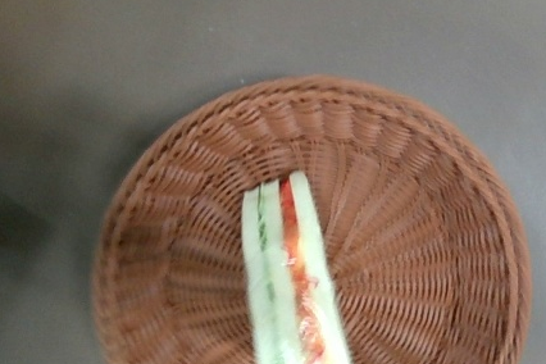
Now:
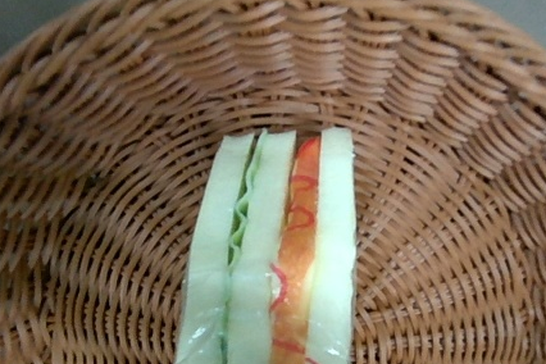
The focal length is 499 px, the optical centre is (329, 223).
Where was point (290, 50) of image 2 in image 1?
[267, 125]
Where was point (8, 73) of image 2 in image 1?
[136, 176]
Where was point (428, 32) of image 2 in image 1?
[333, 100]
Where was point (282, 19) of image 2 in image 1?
[259, 113]
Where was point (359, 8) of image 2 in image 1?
[295, 98]
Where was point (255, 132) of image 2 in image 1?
[261, 171]
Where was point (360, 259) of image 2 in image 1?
[337, 225]
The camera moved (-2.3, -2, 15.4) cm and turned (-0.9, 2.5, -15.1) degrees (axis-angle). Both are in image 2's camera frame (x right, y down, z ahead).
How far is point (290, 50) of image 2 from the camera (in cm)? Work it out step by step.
In image 1: (267, 125)
Lens distortion: small
Corrected for the turn = (267, 125) rotated by (0.9, -2.5, 15.1) degrees = (274, 101)
Parallax in y = 101 - 50 = 51 px
Pixels from centre = 101 - 223 = -122 px
Depth = (focal length × move down - pixels from centre × move ahead) / parallax = (499 × (-2) - (-122) × 15.4) / 51 = (-998 - (-1878.8)) / 51 = 880.8 / 51 = 17.3 cm
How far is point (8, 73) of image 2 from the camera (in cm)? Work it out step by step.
In image 1: (136, 176)
Lens distortion: small
Corrected for the turn = (136, 176) rotated by (0.9, -2.5, 15.1) degrees = (131, 115)
Parallax in x = 131 - 8 = 123 px
Pixels from centre = 131 - 329 = -198 px
Depth = (focal length × move right - pixels from centre × move ahead) / parallax = (499 × (-2.3) - (-198) × 15.4) / 123 = (-1147.7 - (-3049.2)) / 123 = 1901.5 / 123 = 15.5 cm
